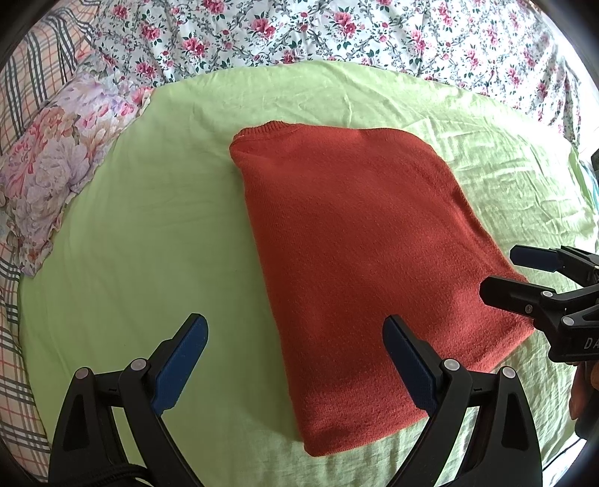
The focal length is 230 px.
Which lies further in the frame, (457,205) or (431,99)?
(431,99)

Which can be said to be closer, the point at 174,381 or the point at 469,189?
the point at 174,381

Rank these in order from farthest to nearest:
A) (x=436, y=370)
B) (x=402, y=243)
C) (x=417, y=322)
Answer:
1. (x=402, y=243)
2. (x=417, y=322)
3. (x=436, y=370)

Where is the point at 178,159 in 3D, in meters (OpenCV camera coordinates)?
(-0.162, -0.130, 0.275)

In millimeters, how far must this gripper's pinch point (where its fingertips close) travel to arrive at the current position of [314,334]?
24

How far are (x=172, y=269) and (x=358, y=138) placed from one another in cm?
24.7

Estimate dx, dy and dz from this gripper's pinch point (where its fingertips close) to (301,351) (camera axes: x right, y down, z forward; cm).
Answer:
(0.5, 2.9, 0.9)

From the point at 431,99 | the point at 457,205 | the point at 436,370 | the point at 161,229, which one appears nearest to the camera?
the point at 436,370

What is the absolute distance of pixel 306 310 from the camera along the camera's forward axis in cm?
14.7

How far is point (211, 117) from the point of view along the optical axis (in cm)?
29.8

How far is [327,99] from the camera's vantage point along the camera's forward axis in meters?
0.297

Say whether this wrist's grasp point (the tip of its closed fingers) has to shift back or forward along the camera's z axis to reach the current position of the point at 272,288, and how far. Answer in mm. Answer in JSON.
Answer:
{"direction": "forward", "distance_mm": 27}

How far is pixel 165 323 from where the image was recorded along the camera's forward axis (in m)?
0.184

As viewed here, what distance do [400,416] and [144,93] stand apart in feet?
2.085

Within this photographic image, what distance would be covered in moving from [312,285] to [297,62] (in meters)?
0.419

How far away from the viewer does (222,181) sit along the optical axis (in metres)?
0.252

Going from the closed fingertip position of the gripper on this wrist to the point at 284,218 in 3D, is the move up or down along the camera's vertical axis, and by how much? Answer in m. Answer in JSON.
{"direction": "up", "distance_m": 0.060}

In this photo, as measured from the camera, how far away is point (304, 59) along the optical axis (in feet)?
1.054

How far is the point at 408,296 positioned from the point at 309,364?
8.4cm

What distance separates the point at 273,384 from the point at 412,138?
0.296 metres

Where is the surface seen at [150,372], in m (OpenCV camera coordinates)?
(-0.051, 0.042, 0.062)

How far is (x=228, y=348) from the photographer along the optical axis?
6.86 inches

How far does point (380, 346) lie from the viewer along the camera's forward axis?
0.138 m

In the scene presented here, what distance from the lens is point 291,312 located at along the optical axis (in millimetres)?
147

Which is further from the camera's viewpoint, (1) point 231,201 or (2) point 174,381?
(1) point 231,201

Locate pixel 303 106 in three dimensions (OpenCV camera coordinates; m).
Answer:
(0.013, -0.217, 0.295)

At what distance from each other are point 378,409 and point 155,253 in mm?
250
